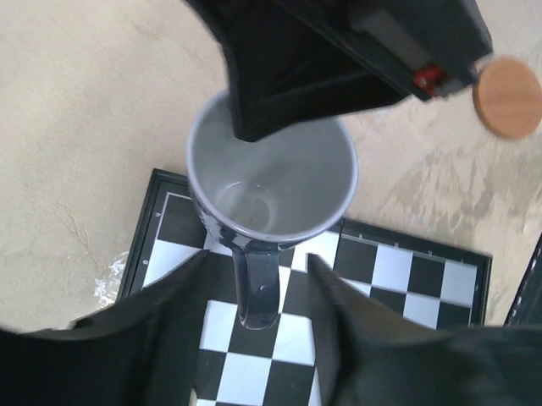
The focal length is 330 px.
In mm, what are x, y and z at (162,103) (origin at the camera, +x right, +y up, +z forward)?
(-95, 85, 272)

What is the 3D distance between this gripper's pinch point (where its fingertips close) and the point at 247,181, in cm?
6.0

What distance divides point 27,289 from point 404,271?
0.30m

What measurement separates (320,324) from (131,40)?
0.27 metres

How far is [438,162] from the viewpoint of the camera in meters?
0.33

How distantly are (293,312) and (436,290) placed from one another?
136 mm

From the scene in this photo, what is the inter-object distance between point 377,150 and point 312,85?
0.22 meters

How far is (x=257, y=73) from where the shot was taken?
0.11m

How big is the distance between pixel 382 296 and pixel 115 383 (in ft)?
0.84

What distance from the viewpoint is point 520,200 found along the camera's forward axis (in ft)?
1.16

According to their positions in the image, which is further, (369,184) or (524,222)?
(524,222)

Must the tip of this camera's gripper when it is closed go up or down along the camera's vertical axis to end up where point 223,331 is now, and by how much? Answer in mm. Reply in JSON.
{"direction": "down", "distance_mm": 71}

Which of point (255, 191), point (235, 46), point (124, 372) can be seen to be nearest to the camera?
point (124, 372)

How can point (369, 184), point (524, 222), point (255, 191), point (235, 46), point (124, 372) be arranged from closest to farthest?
point (124, 372)
point (235, 46)
point (255, 191)
point (369, 184)
point (524, 222)

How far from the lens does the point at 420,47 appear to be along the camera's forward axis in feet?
0.26

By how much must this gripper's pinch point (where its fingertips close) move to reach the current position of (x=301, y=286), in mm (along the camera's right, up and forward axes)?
(28, -41, 118)

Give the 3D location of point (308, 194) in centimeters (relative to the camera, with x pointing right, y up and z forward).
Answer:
(1.6, 0.6, 16.1)

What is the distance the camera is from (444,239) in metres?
0.33

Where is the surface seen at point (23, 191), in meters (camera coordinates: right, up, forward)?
(-0.189, 0.011, 0.243)

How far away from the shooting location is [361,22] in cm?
7.0

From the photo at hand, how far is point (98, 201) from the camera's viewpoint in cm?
25.5

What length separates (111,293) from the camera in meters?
0.25

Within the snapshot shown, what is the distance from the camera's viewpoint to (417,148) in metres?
0.33

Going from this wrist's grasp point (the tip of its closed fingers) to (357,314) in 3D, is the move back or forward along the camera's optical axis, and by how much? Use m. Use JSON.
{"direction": "back", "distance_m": 0.068}

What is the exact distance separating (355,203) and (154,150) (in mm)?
182

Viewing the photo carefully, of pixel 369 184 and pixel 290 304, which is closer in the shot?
pixel 290 304

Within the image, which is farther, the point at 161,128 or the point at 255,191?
the point at 161,128
